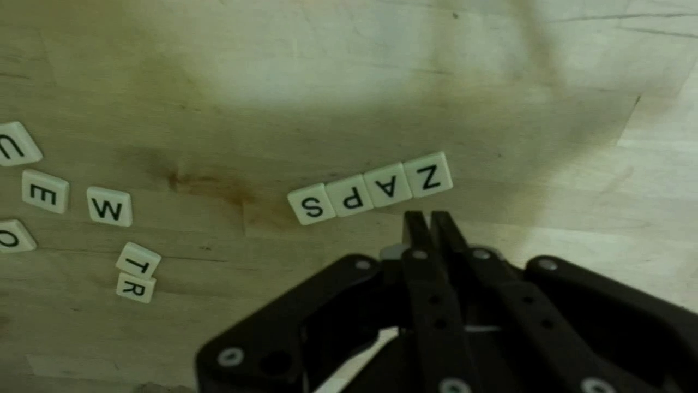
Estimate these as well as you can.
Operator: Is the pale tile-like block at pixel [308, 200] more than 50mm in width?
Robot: No
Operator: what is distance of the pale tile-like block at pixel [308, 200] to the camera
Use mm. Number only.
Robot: 191
